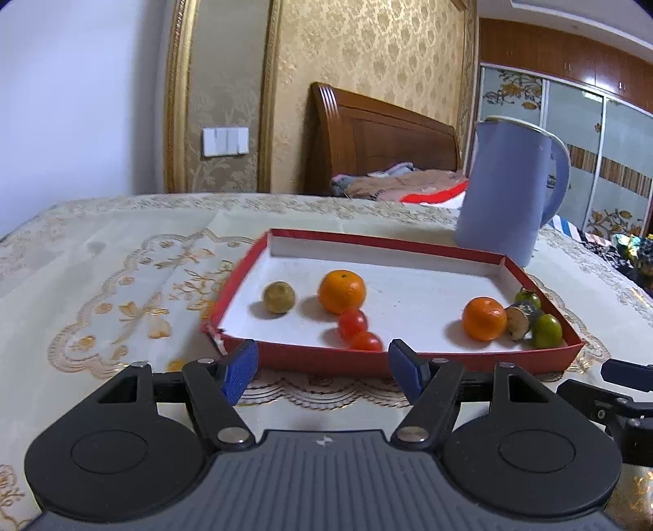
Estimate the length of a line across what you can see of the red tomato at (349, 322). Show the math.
Real size ≈ 2.4 cm
Endpoints: (337, 329), (365, 315)
Size in the image = √((365 − 337)² + (329 − 315)²) = 31 px
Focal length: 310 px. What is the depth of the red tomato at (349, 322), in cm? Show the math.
Depth = focal length × real size / size in the image = 310 × 2.4 / 31 = 24.0 cm
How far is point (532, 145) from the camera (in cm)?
34.7
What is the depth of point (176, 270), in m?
0.305
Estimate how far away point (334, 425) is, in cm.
17.3
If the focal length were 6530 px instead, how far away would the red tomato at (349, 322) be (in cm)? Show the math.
Depth = focal length × real size / size in the image = 6530 × 2.4 / 31 = 505.5 cm
